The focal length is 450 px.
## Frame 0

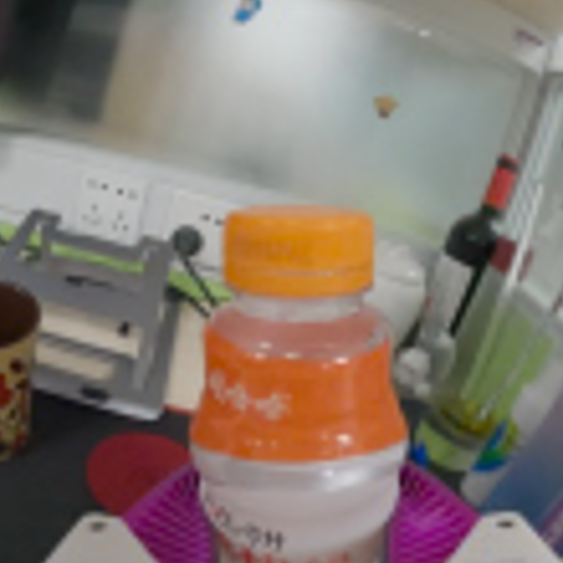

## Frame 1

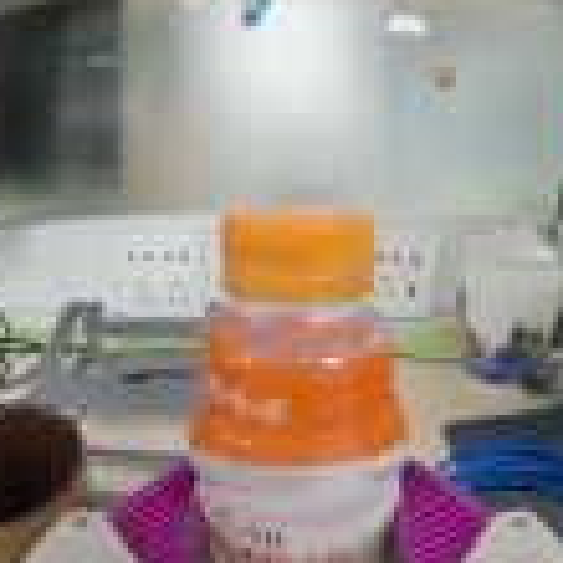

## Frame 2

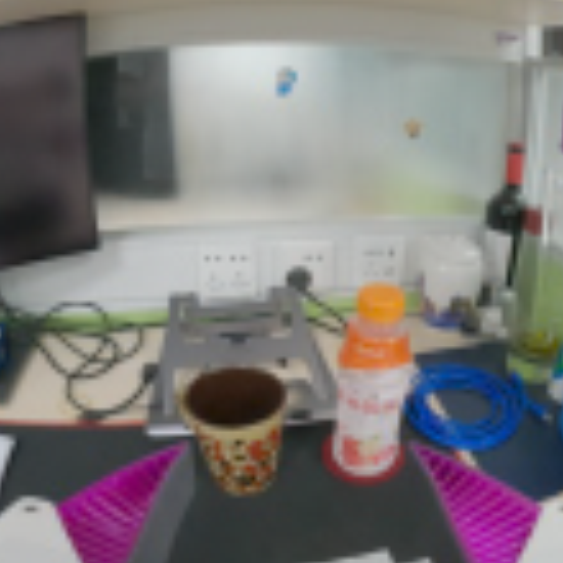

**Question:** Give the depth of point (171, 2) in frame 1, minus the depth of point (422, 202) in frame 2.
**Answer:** -0.299 meters

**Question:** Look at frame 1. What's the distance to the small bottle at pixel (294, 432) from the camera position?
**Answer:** 0.090 meters

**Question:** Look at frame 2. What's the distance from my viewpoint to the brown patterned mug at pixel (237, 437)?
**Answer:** 0.346 meters

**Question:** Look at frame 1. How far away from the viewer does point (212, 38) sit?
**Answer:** 0.391 meters

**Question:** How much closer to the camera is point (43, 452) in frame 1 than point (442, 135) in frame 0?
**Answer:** 0.333 meters

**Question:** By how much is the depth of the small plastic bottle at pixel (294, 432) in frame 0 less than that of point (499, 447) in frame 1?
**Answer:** 0.191 meters

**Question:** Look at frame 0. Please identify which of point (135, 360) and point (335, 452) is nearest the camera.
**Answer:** Point (335, 452)

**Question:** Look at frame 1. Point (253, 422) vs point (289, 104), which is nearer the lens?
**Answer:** Point (253, 422)

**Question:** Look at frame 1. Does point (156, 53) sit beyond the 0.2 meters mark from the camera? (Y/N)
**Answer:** Y

